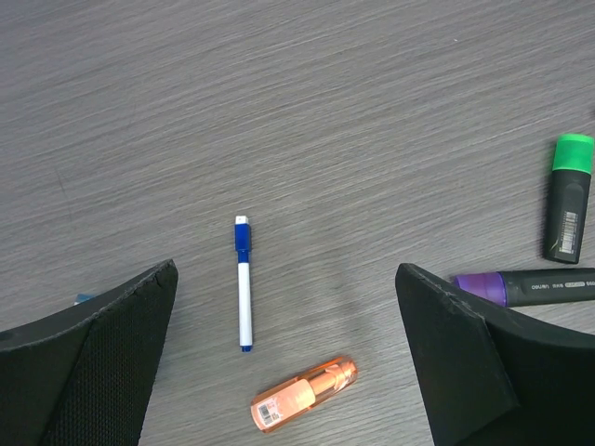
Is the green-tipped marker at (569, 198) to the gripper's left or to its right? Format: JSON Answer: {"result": "right"}
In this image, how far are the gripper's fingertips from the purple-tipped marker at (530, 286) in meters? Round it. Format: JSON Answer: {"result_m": 0.21}
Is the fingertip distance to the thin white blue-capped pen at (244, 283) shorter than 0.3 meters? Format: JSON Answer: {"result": true}
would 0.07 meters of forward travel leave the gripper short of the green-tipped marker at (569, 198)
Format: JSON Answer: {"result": true}
